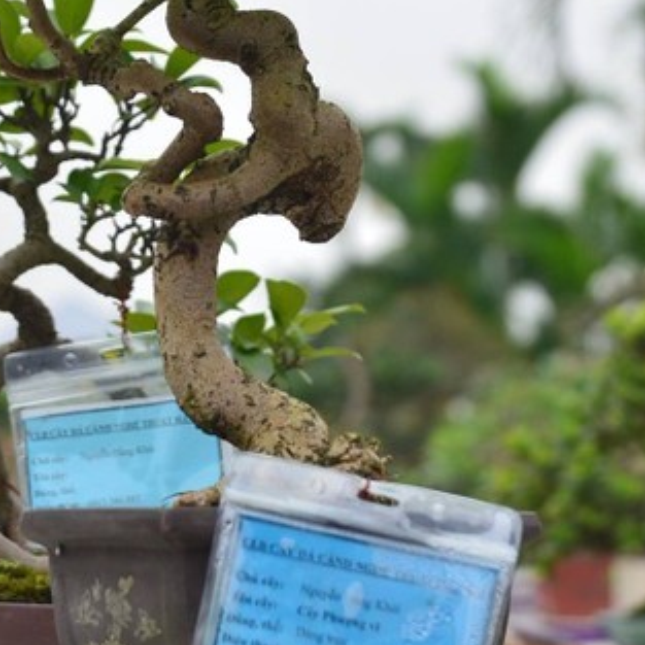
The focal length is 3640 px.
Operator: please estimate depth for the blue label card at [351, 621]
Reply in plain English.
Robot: The camera's distance to the blue label card at [351, 621] comes out to 1152 mm.
